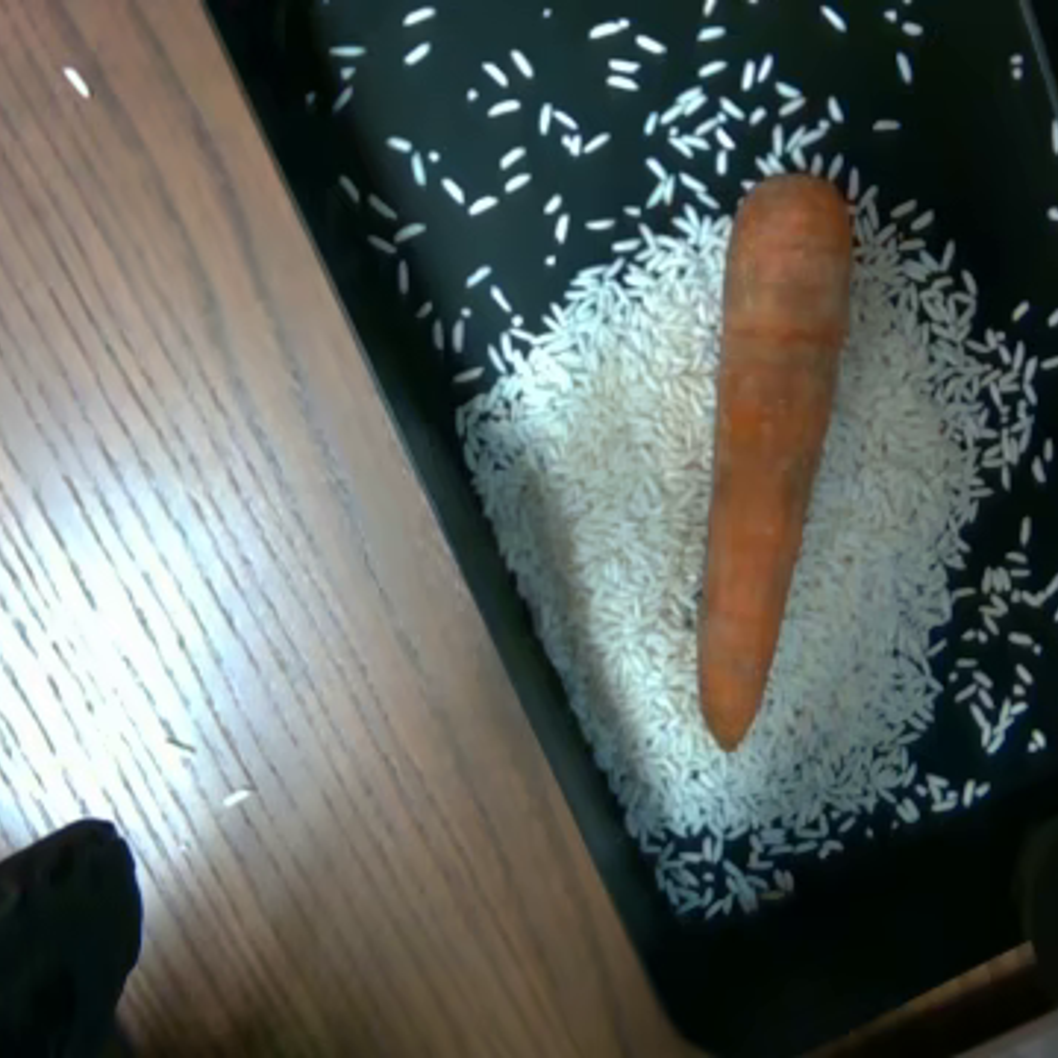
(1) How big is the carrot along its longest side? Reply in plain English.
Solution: The longest side of the carrot is approximately 0.119m.
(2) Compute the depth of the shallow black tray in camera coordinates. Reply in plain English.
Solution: Seen from the camera, the shallow black tray lies at a depth of 0.229m.
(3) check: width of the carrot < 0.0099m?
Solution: no
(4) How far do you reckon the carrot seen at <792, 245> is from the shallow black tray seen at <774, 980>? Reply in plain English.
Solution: The distance from the carrot seen at <792, 245> to the shallow black tray seen at <774, 980> is 0.171m.
